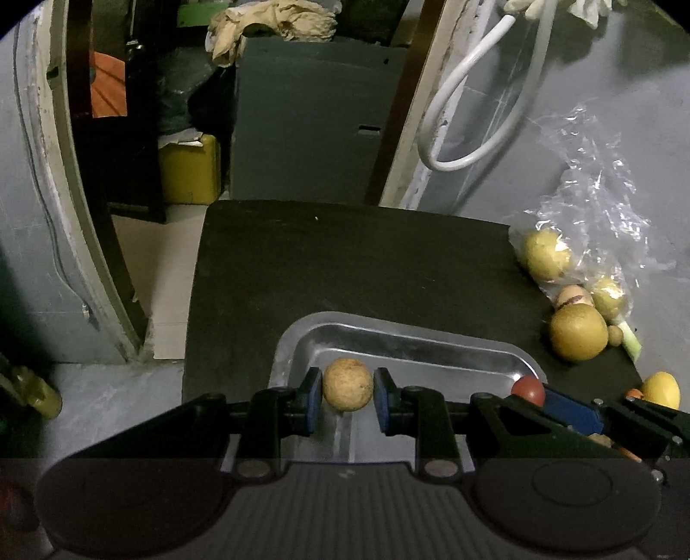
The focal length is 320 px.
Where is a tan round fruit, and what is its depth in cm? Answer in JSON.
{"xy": [348, 381], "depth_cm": 14.1}
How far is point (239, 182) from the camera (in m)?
0.95
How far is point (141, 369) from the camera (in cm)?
86.7
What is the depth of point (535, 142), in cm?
42.9
